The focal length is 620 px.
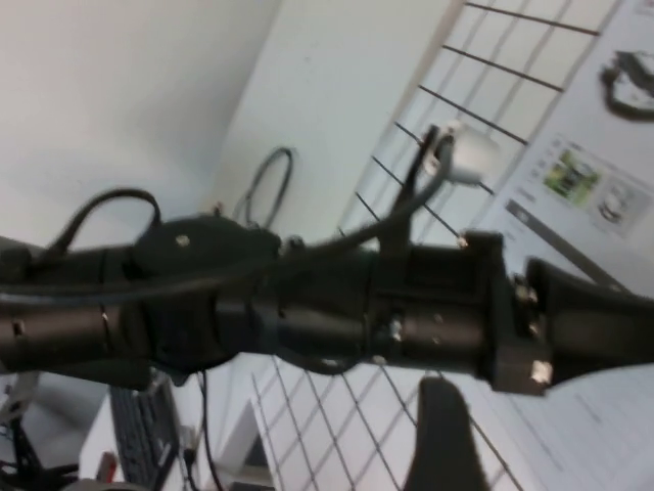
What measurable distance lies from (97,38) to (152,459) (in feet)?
2.655

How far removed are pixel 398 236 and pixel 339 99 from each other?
0.532m

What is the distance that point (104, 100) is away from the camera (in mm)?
1300

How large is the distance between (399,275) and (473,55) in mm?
333

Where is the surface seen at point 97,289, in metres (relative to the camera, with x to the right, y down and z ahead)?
(-0.110, 0.015, 0.301)

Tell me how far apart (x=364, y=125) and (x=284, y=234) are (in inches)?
7.28

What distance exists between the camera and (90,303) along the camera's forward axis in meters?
0.299

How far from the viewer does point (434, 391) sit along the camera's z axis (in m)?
0.108

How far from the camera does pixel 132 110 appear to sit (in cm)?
132.9

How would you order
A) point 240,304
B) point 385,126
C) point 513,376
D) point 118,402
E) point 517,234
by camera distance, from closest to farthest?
point 513,376 < point 240,304 < point 517,234 < point 385,126 < point 118,402

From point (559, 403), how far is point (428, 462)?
11.12 inches

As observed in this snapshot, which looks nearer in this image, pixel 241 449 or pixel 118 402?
pixel 241 449

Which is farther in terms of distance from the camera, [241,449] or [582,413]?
[241,449]

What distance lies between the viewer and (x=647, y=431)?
293 mm

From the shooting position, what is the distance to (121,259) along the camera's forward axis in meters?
0.315

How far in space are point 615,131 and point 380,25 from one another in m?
0.428

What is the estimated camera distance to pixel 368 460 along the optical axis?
1.567ft

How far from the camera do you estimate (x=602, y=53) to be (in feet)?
1.311

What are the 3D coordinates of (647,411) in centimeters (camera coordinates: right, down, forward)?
(15.3, 7.2, 29.6)

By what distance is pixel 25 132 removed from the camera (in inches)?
51.31

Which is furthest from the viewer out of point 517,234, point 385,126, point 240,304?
point 385,126

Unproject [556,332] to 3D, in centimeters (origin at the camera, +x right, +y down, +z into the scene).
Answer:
(10.0, 3.2, 26.8)

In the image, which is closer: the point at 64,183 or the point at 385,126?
the point at 385,126
